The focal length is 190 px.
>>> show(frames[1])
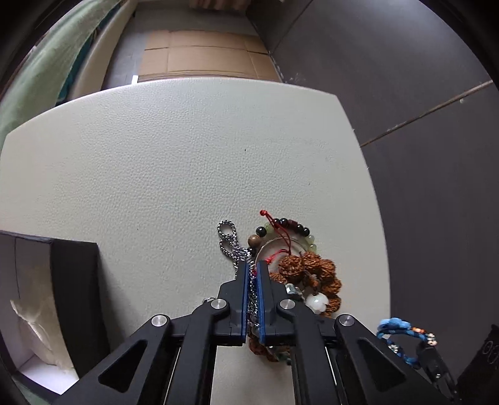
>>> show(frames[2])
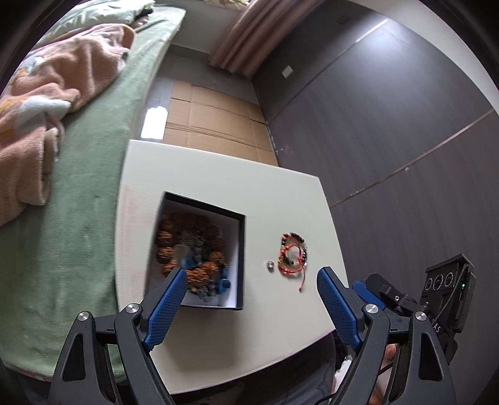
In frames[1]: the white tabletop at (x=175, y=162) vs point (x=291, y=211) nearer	the white tabletop at (x=175, y=162)
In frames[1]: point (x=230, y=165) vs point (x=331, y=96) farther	point (x=331, y=96)
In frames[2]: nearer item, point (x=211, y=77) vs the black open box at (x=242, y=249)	the black open box at (x=242, y=249)
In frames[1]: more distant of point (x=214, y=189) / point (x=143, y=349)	point (x=214, y=189)
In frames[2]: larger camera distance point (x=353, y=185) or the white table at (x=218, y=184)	point (x=353, y=185)
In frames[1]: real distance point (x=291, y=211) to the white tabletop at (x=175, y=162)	9.9 centimetres
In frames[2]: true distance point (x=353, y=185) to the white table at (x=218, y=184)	64.9 centimetres
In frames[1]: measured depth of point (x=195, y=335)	6.0 centimetres
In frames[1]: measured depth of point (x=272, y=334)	6.7 centimetres
